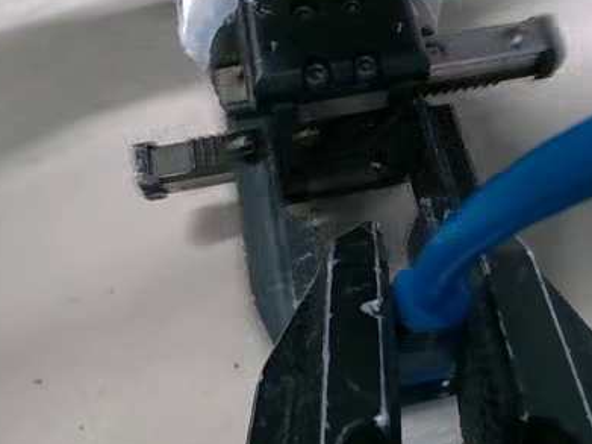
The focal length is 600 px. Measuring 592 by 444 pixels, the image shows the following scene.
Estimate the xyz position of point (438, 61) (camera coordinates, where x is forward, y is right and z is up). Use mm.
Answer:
(122, 30, 34)

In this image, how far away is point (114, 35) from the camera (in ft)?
0.685

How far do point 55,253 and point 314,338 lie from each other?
106mm

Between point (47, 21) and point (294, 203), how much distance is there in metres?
0.136

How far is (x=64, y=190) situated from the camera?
16.9 centimetres

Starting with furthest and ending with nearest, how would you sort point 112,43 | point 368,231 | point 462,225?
point 112,43
point 368,231
point 462,225

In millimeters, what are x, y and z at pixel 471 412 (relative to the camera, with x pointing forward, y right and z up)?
(73, 21, -23)

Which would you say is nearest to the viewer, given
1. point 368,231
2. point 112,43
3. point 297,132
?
point 368,231

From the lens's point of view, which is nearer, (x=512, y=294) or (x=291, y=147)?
(x=512, y=294)

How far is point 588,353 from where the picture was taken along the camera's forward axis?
63 mm

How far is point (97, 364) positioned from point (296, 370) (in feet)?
0.271

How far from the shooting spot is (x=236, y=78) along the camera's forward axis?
0.410 feet

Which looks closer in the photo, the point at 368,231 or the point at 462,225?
the point at 462,225

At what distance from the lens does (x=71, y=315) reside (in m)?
0.145

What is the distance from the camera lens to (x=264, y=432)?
6.3cm

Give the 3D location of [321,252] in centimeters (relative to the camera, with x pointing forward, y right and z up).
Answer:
(12.0, 0.5, -0.6)

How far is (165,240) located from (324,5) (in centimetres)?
7.2

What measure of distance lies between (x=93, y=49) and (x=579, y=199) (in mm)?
192

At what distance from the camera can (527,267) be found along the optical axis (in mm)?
72

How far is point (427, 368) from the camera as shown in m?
0.081

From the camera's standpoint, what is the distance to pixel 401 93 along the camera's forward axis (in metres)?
0.117

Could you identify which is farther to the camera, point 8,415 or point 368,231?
point 8,415
